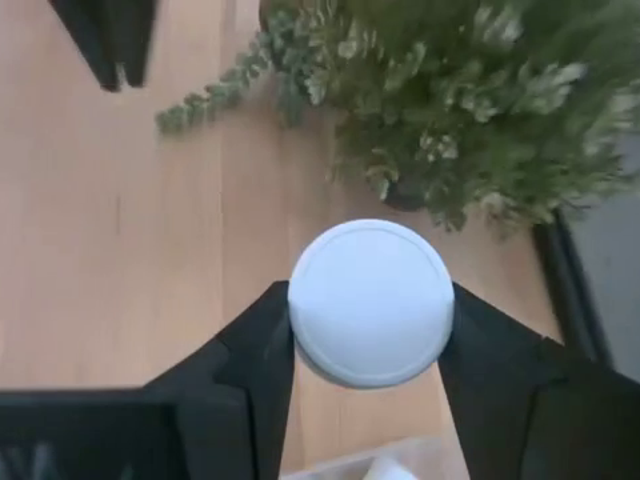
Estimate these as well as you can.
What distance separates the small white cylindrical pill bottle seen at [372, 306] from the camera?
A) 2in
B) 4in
B) 4in
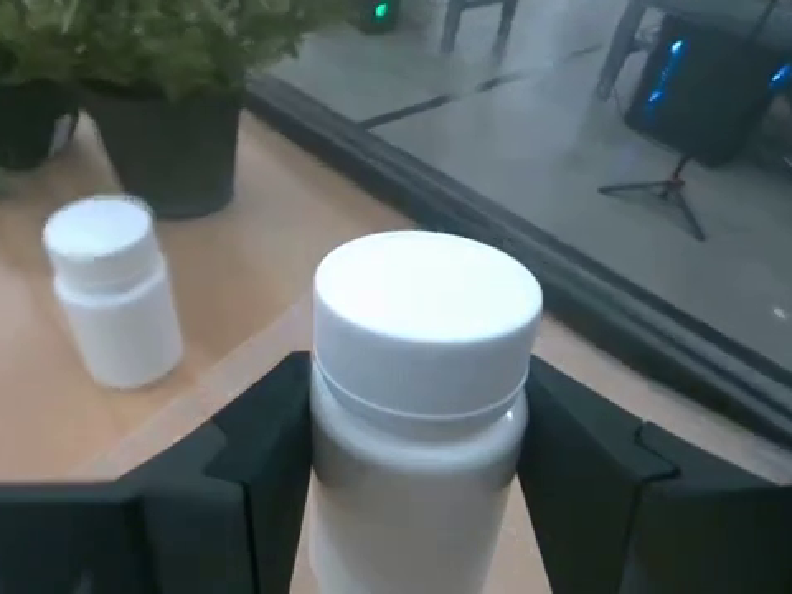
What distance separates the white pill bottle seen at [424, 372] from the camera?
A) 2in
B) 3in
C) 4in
B) 3in
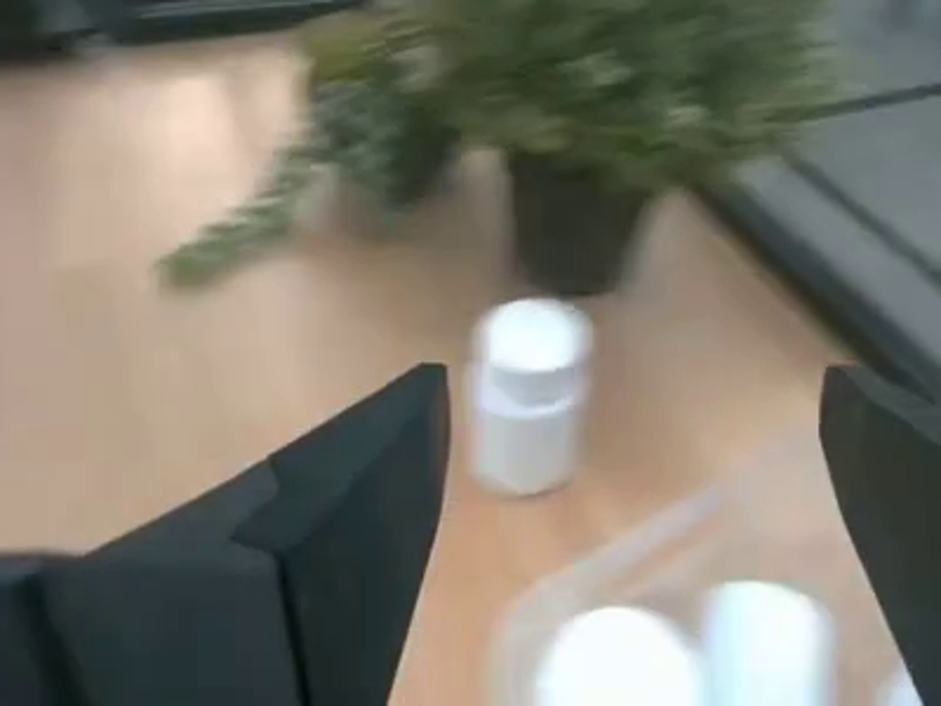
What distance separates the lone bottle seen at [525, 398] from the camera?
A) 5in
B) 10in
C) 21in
B) 10in
